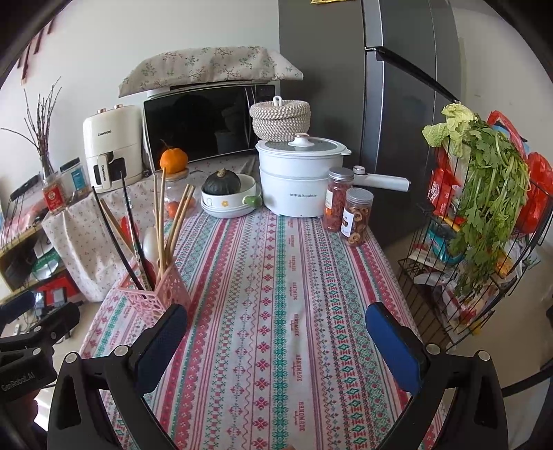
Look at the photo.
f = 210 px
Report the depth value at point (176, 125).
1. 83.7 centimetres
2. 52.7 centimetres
2
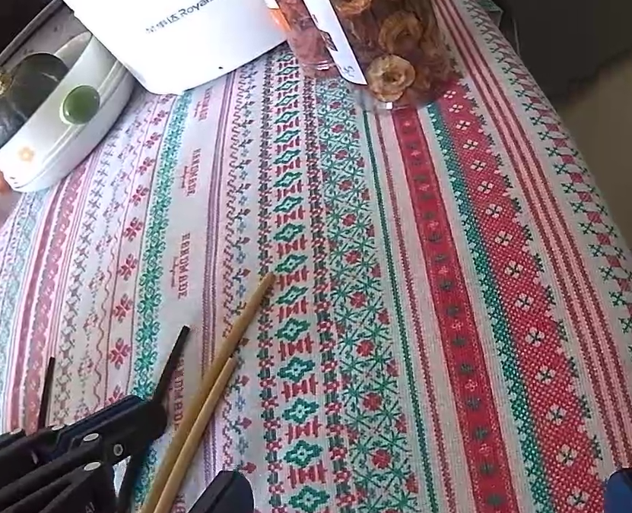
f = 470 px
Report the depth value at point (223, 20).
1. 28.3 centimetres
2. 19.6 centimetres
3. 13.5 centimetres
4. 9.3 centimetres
1
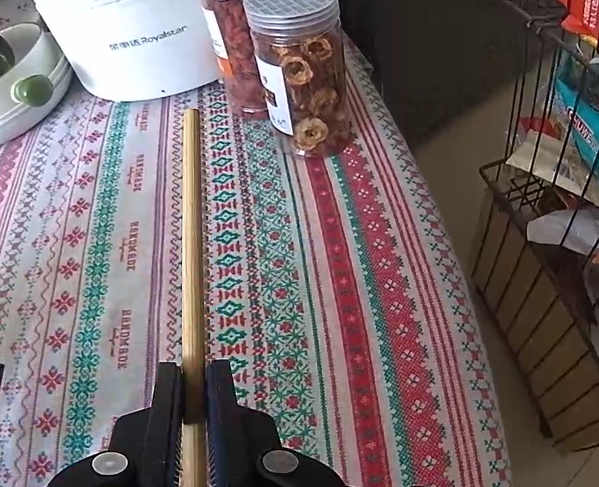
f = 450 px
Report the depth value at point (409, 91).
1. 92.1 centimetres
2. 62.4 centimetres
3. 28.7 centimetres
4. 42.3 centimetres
2
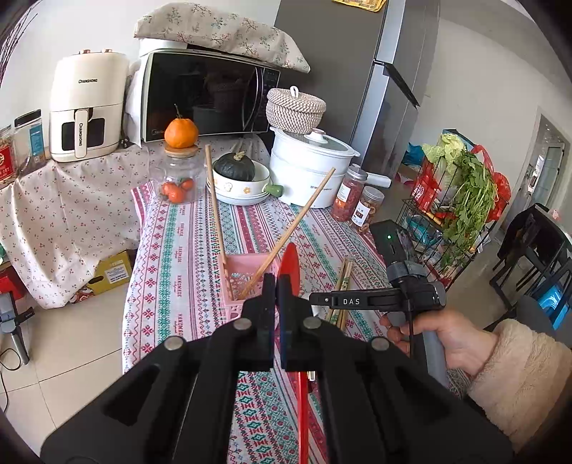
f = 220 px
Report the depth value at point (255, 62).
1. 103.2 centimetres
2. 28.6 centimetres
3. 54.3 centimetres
3
